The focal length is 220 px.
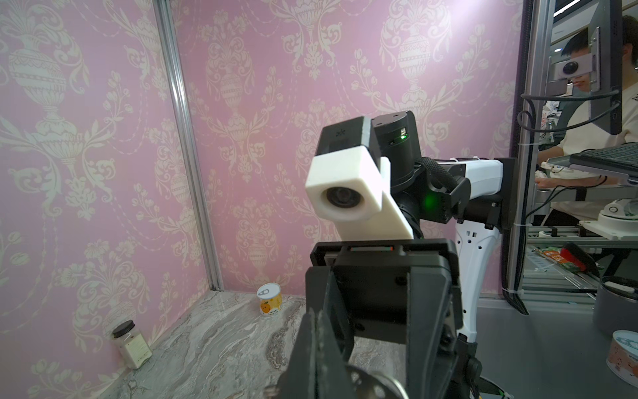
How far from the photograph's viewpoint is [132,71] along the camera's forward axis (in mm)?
628

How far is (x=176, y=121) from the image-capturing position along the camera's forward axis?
765 millimetres

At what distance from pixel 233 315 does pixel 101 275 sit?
358mm

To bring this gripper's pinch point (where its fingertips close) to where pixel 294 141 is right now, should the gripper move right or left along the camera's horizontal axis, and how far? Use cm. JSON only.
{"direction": "left", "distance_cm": 7.0}

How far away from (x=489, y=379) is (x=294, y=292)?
23.37 inches

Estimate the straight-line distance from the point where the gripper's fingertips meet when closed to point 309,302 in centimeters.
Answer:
4.8

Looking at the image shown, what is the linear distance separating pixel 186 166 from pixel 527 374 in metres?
1.06

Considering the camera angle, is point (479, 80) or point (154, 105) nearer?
point (479, 80)

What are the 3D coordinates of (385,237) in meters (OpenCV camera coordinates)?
(0.050, 0.028, 0.161)

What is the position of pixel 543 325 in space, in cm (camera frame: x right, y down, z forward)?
(57.7, 30.7, 56.6)

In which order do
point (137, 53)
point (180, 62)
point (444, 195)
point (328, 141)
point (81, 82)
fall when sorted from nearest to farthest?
1. point (328, 141)
2. point (444, 195)
3. point (81, 82)
4. point (137, 53)
5. point (180, 62)

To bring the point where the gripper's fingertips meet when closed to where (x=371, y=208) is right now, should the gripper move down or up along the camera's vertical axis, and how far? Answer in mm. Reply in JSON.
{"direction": "up", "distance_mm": 45}

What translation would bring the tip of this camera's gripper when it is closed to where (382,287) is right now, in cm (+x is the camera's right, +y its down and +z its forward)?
(4.5, 0.6, 5.5)

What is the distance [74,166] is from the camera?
0.50 meters

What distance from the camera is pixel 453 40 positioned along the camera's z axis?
56.9cm

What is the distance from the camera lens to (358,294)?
0.16 metres

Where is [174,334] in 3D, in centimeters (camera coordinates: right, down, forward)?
(-42.4, 38.8, 67.0)

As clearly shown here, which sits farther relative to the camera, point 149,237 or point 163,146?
point 163,146

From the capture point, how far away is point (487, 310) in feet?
2.07

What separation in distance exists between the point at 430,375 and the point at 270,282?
2.752 ft

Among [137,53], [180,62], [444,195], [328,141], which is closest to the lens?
[328,141]

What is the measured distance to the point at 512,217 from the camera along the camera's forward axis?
40.8cm

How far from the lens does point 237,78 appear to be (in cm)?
71.8

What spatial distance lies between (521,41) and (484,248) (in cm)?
49.1

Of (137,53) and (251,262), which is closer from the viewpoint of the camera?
(137,53)

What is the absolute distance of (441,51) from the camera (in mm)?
580

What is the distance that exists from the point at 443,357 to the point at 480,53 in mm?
700
